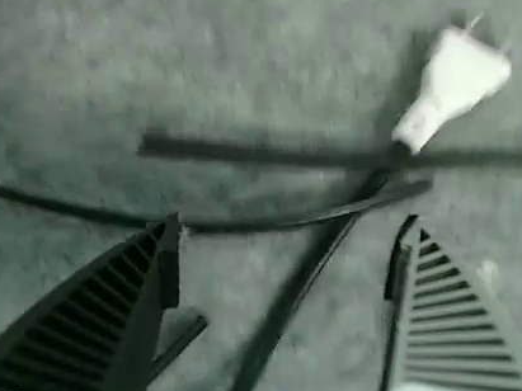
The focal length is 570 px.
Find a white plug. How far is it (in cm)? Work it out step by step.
Position in the image: (465, 71)
Edges: (411, 149), (483, 43)
Size in the image = √((483 - 411)² + (149 - 43)²) = 128 px
Physical size ≈ 4.0 cm
Distance = focal length × physical size / size in the image = 570 × 4.0 / 128 = 17.8 cm
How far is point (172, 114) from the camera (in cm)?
18.1
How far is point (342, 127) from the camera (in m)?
0.177
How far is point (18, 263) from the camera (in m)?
0.167
